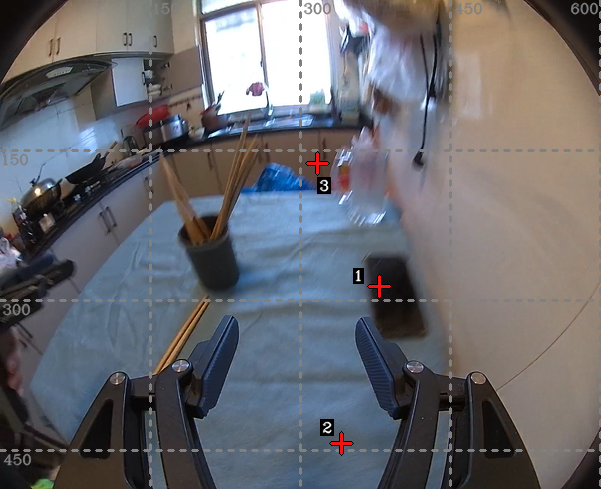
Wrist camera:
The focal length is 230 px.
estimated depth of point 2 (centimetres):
17.8
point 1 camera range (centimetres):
33.5
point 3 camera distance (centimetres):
140.1
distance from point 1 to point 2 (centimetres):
23.0
